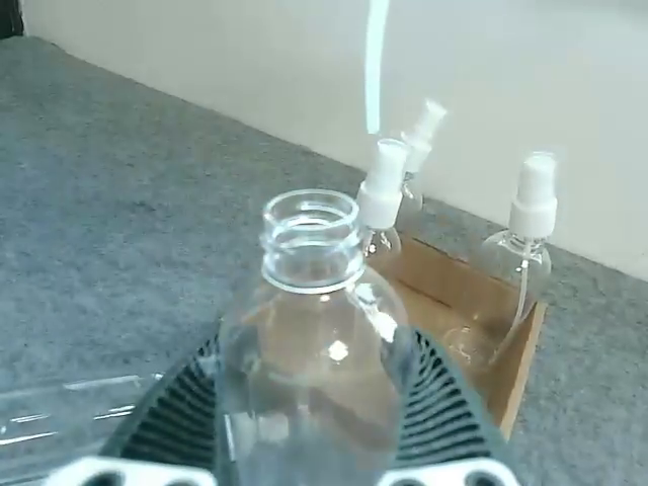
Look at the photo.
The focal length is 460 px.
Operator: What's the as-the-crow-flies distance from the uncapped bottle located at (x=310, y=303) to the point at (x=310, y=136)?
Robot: 17.1 inches
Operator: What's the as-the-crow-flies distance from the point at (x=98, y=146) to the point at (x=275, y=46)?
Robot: 8.0 inches
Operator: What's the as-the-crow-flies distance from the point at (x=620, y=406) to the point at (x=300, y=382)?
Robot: 11.4 inches
